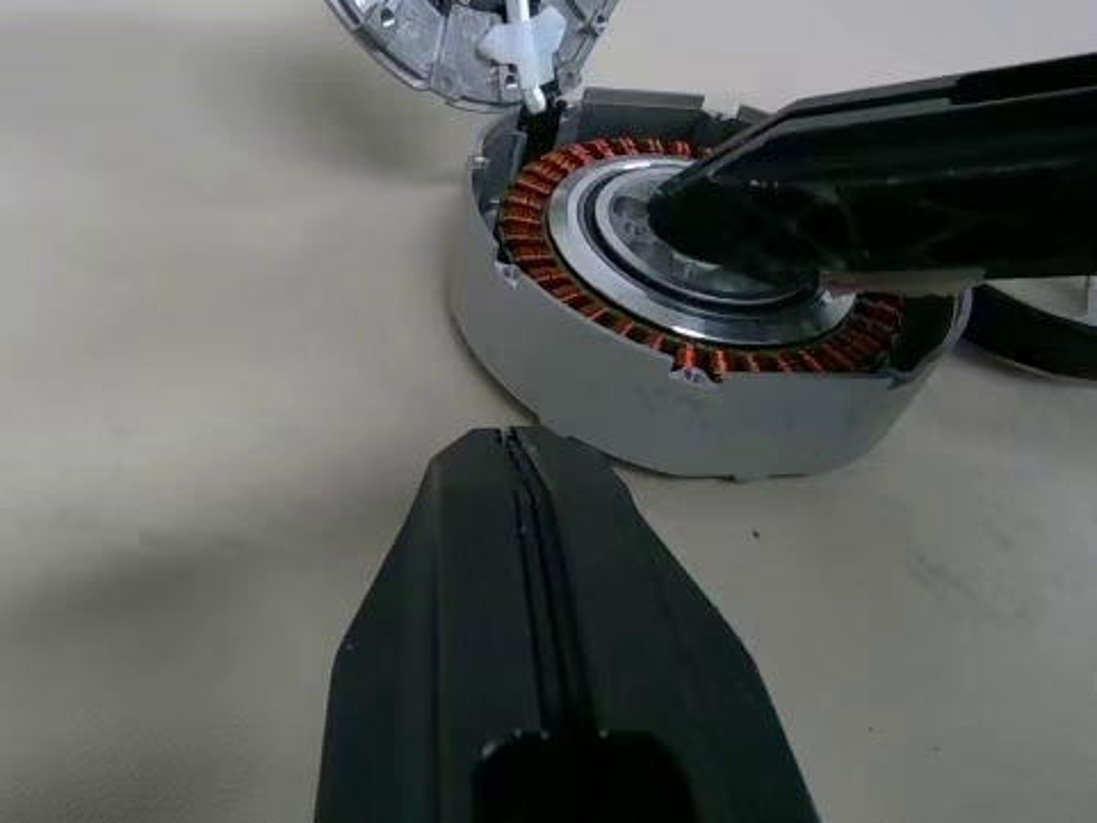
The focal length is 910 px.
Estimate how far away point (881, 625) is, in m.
0.140
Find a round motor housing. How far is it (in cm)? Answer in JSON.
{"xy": [753, 390], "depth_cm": 13.9}
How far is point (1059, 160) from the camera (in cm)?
11.9
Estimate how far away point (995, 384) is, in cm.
18.3
